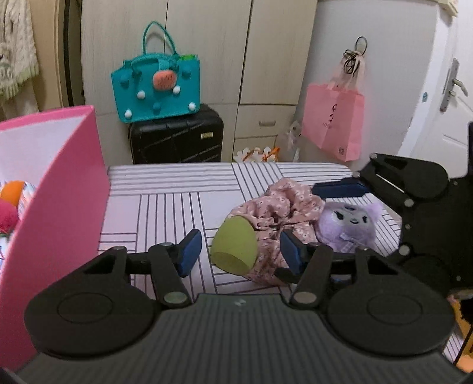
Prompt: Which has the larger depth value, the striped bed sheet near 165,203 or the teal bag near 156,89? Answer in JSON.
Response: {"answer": "teal bag"}

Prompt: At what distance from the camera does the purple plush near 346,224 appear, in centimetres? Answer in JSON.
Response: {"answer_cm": 19.9}

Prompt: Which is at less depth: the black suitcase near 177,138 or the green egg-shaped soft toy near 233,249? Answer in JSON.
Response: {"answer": "green egg-shaped soft toy"}

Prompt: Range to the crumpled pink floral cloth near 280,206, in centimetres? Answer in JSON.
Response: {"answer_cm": 20.4}

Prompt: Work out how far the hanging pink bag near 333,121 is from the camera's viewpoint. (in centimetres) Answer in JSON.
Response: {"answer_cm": 77.1}

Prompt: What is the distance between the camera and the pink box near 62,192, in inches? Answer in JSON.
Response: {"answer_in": 4.5}

